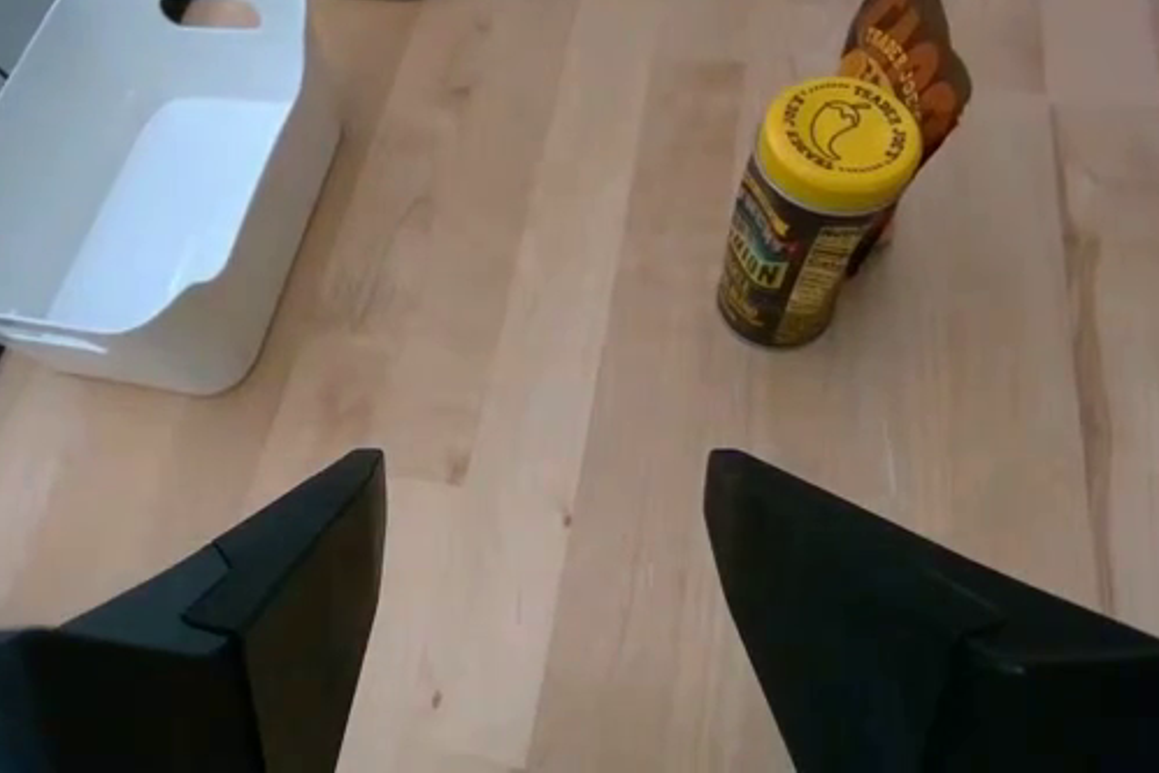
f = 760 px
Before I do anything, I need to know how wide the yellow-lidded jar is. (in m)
0.043 metres
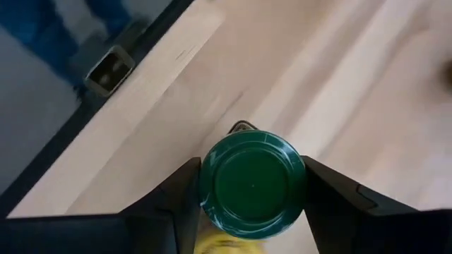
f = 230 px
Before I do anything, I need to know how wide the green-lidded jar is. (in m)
0.041 metres
